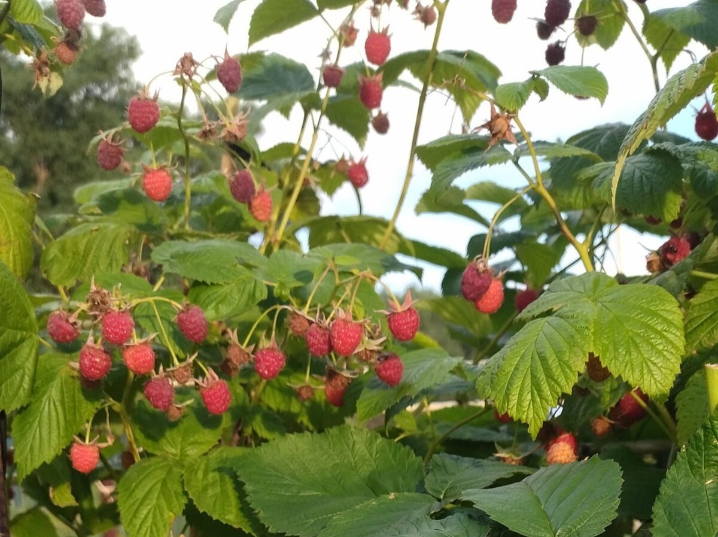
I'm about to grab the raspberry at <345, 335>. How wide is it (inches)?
0.6 in
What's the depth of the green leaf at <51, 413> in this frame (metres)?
0.577 m
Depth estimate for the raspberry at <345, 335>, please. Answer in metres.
0.551 m
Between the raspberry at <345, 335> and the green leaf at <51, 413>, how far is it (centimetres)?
17.0 cm
